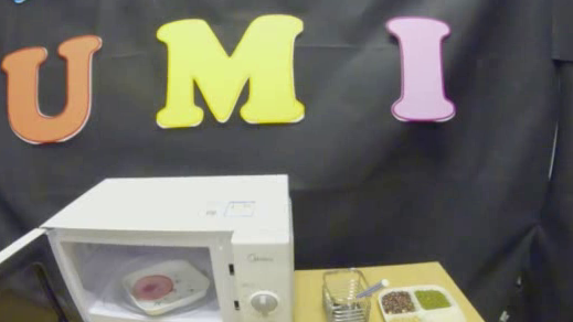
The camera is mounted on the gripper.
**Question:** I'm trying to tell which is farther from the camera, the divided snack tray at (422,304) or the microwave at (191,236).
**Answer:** the divided snack tray

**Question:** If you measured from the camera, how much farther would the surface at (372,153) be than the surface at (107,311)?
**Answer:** 31.5 centimeters

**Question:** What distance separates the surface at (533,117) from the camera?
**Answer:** 82.3 centimeters

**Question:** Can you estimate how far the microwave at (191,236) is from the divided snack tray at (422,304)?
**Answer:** 46.2 centimeters

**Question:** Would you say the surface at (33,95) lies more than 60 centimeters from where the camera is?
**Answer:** yep

